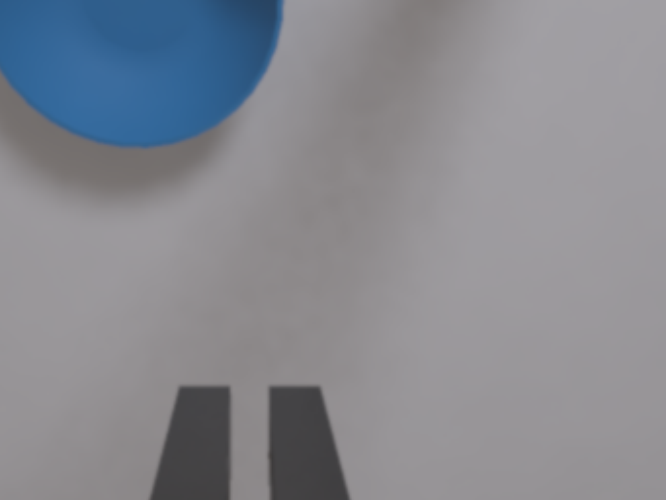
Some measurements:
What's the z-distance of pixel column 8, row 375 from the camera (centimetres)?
~45.2 cm
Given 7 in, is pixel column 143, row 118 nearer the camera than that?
nope
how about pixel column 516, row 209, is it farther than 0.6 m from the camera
nope
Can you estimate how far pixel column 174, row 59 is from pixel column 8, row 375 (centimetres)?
~25.5 cm
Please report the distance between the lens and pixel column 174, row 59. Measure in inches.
~14.1 in
